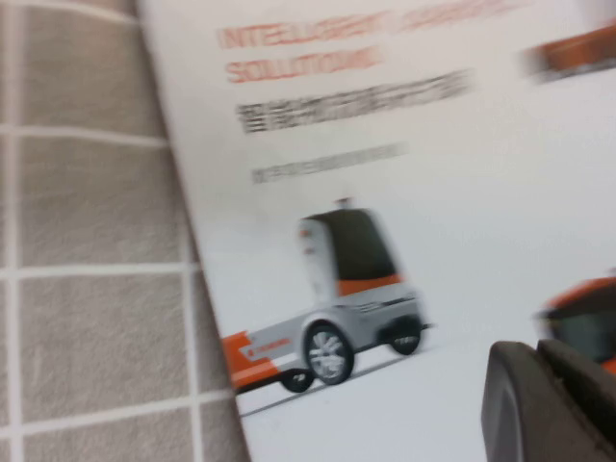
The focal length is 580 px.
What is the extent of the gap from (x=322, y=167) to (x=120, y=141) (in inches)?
2.94

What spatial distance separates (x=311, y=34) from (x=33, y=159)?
121mm

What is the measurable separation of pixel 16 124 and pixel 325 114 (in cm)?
11.1

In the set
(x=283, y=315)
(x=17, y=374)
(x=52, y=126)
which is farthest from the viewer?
(x=283, y=315)

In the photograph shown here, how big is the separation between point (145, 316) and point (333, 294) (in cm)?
6.7

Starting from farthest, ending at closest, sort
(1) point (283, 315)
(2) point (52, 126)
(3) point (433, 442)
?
1. (3) point (433, 442)
2. (1) point (283, 315)
3. (2) point (52, 126)

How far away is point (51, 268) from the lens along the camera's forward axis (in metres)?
0.17

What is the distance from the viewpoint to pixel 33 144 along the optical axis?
173 millimetres

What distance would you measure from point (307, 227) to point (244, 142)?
0.124 ft

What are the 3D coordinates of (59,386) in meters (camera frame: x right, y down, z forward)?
(-0.068, 0.041, 0.161)

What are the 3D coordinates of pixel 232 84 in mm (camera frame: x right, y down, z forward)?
(-26, -56, 210)

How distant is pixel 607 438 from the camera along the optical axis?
80 millimetres

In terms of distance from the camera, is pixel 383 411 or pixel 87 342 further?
pixel 383 411

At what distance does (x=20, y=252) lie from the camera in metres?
0.16

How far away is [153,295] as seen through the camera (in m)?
0.18

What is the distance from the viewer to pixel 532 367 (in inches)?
3.86

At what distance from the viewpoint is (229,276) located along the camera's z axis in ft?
0.63

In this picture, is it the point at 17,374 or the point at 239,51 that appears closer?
the point at 17,374

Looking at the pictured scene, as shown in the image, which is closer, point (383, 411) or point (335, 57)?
point (383, 411)

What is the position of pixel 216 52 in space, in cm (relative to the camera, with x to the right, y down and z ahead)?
(-3.2, -6.7, 21.0)

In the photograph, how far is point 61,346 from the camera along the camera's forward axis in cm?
16.4

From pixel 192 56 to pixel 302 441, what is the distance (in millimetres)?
137

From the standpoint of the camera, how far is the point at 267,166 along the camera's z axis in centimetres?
21.0
